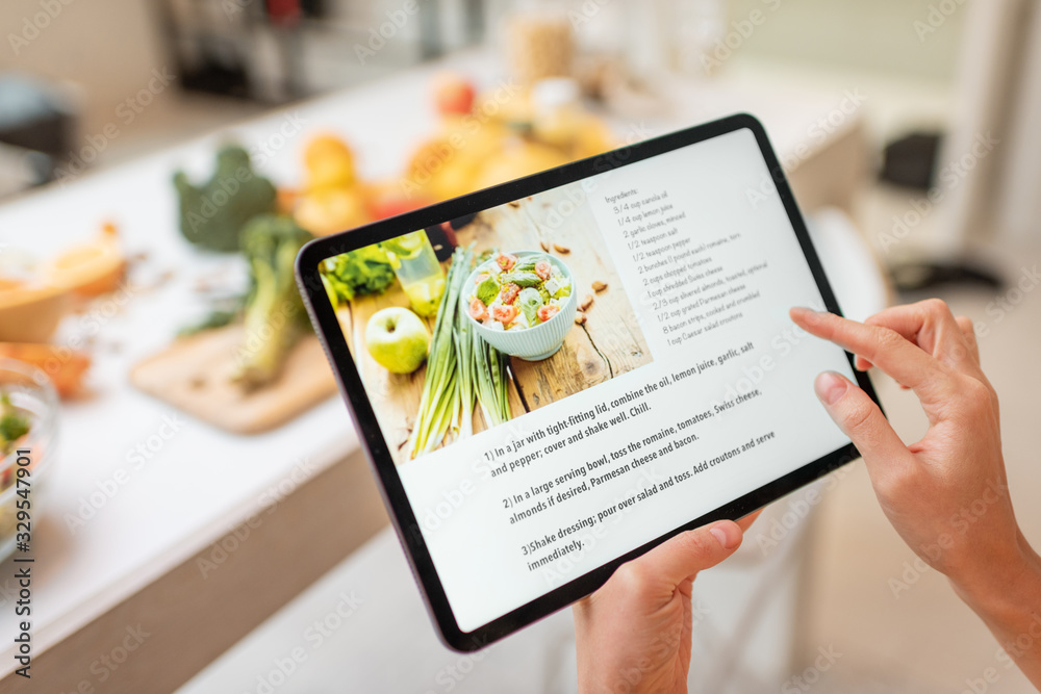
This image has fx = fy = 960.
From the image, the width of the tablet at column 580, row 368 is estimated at 0.240m.
